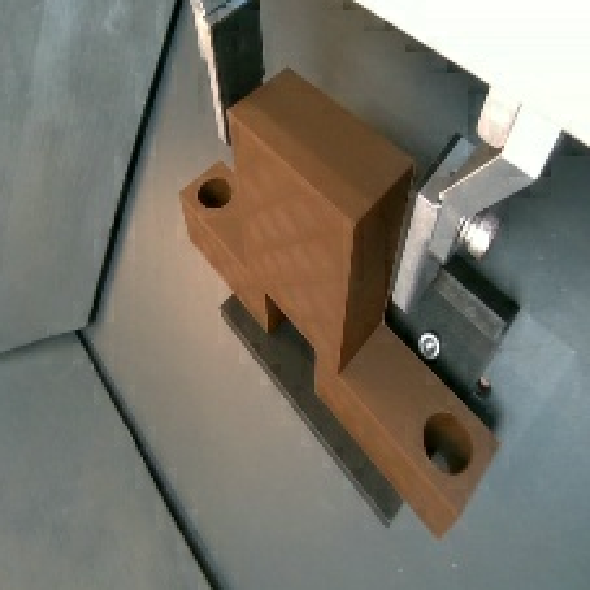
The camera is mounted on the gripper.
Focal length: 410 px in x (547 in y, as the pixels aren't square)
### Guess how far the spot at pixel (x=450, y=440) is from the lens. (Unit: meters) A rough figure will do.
0.17 m.

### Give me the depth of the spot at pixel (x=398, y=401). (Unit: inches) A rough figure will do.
7 in.

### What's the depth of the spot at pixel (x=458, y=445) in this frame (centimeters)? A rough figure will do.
17 cm.

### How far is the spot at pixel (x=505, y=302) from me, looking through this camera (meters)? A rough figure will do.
0.16 m.

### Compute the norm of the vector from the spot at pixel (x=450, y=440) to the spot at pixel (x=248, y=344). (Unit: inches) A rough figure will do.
4 in.

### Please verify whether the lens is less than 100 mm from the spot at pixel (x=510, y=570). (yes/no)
No.

